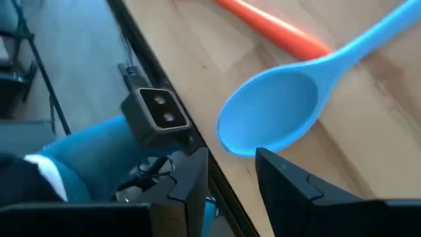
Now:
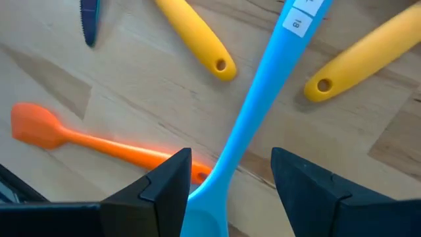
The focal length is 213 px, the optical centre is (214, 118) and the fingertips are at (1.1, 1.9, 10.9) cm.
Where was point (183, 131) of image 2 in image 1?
[321, 15]
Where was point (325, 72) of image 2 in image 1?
out of view
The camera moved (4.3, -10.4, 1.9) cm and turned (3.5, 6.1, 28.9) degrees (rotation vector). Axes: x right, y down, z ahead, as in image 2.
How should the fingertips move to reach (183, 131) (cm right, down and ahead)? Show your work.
Match in image 1: (321, 15)
Lens distortion: small
Without the rotation = (321, 15) rotated by (-3.5, -6.1, -28.9) degrees = (237, 3)
Disparity in y = 3 - 131 = -128 px
Pixels from centre = 3 - 118 = -115 px
Depth = (focal length · move down - pixels from centre · move ahead) / disparity = (213 · (-10.4) - (-115) · 1.9) / (-128) = (-2215.2 - (-218.5)) / (-128) = -1996.7 / (-128) = 15.6 cm
Right of the camera = (x - centre x) · depth / focal length = (183 - 214) · 15.6 / 213 = -2.3 cm
Down from the camera = (y - centre y) · depth / focal length = (131 - 118) · 15.6 / 213 = 1.0 cm
From the fingertips = (right, down, depth) - fingertips = (-2.3, 1.0, 15.6) - (1.1, 1.9, 10.9) = (-3.4, -0.9, 4.7) cm
If I closed now, would that point be between the fingertips? no
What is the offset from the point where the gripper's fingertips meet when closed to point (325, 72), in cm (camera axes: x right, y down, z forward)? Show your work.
Match in image 1: out of view, so can't triangulate
Depth by eye ≈ 11.2 cm
Right of the camera = (x - centre x) · depth / focal length = (325 - 214) · 11.2 / 213 = 5.8 cm
Down from the camera = (y - centre y) · depth / focal length = (72 - 118) · 11.2 / 213 = -2.4 cm
From the fingertips = (right, down, depth) - fingertips = (5.8, -2.4, 11.2) - (1.1, 1.9, 10.9) = (4.7, -4.3, 0.3) cm
If I closed now, would that point be between the fingertips? no
